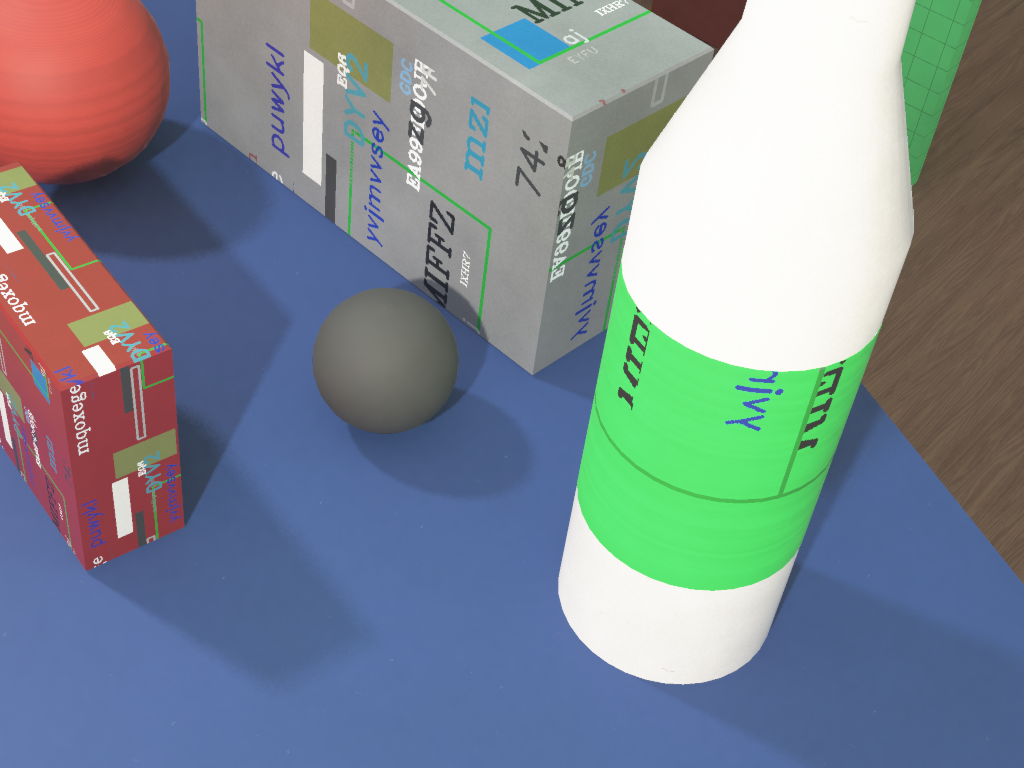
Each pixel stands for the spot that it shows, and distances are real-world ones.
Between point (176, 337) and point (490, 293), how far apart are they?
9.9 centimetres

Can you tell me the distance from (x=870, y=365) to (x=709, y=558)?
1.85 m

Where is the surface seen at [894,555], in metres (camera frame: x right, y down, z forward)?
(0.111, 0.050, 0.444)

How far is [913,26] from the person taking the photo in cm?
230.4

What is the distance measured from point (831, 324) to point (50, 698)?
212 millimetres

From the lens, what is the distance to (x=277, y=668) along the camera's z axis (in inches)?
15.53

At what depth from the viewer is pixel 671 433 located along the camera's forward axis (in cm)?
34.4

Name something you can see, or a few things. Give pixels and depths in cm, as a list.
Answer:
- ball (385, 360): 42.8 cm

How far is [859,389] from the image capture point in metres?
0.49

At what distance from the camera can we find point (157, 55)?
504mm

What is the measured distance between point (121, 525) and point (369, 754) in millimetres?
91

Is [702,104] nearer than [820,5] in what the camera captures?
No

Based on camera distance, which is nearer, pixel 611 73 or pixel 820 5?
pixel 820 5

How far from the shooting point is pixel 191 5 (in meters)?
0.62

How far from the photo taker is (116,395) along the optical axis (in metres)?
0.38

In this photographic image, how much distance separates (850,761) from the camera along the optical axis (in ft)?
1.29

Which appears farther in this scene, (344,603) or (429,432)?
(429,432)

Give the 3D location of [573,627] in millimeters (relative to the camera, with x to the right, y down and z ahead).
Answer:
(17, 66, 413)
